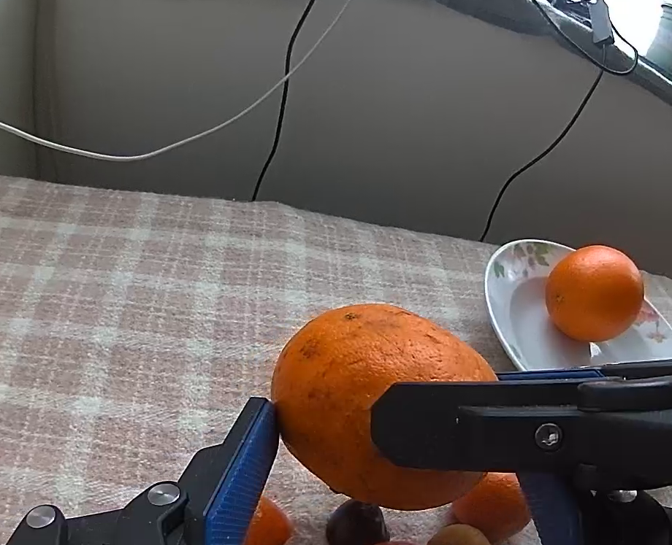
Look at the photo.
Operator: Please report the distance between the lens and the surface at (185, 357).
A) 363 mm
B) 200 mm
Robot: B)
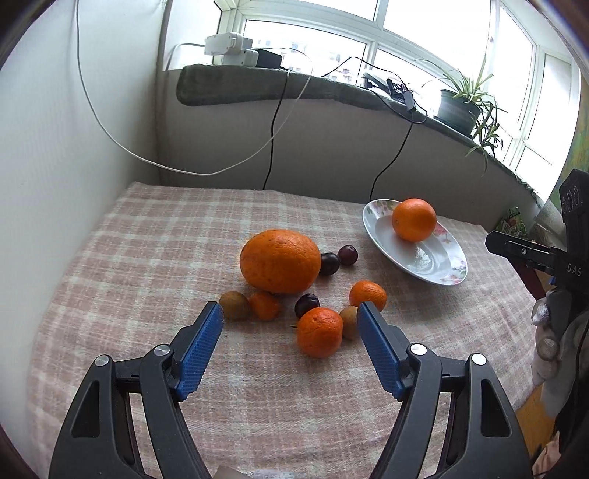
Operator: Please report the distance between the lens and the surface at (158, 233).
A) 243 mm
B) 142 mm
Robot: A)
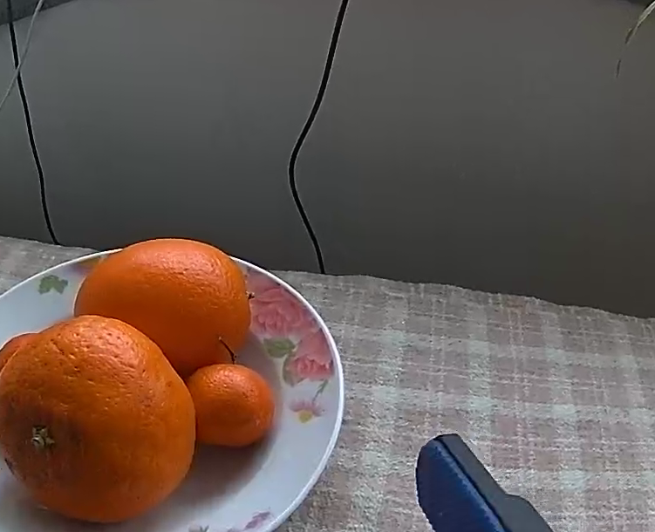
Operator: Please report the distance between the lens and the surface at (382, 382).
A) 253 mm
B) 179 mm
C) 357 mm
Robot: A)
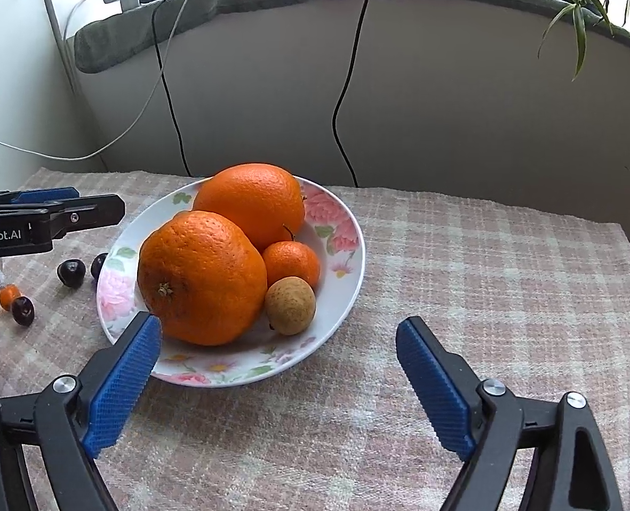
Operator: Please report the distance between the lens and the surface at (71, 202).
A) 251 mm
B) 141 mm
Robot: B)
